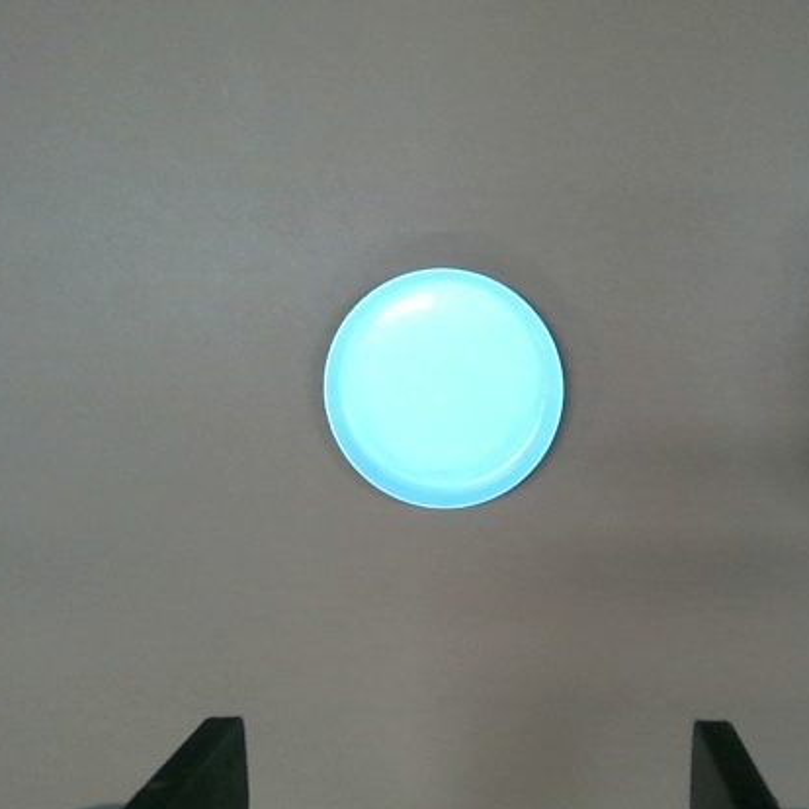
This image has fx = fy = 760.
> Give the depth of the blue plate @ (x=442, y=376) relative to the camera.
0.601 metres
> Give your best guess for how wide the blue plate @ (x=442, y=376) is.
0.184 metres
